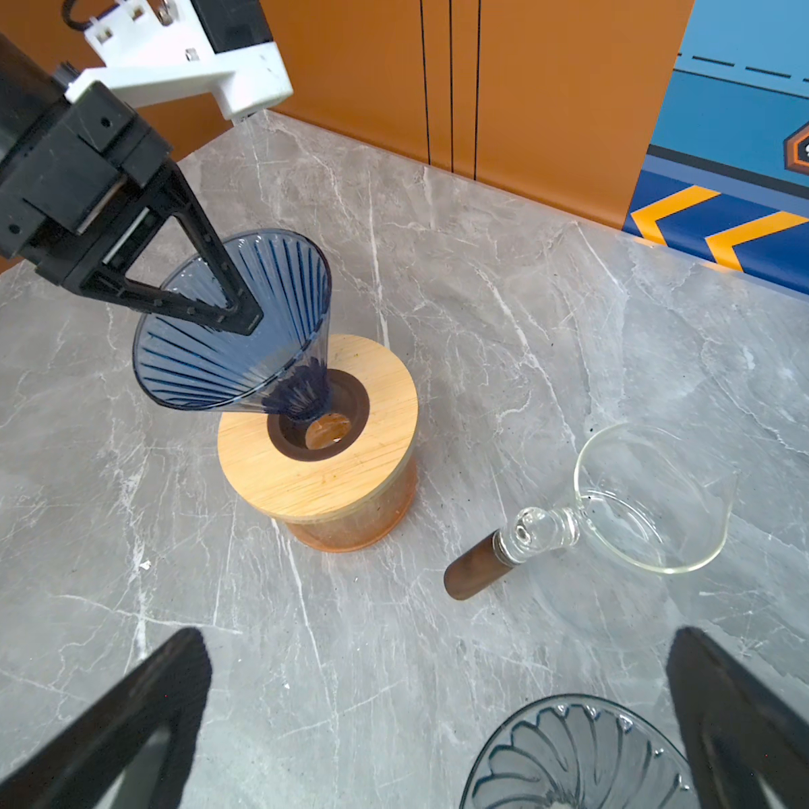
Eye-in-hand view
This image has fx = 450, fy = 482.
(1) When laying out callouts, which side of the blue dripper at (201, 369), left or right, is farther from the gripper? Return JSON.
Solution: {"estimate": "left"}
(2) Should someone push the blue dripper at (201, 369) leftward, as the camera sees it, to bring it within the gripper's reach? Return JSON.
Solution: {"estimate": "no"}
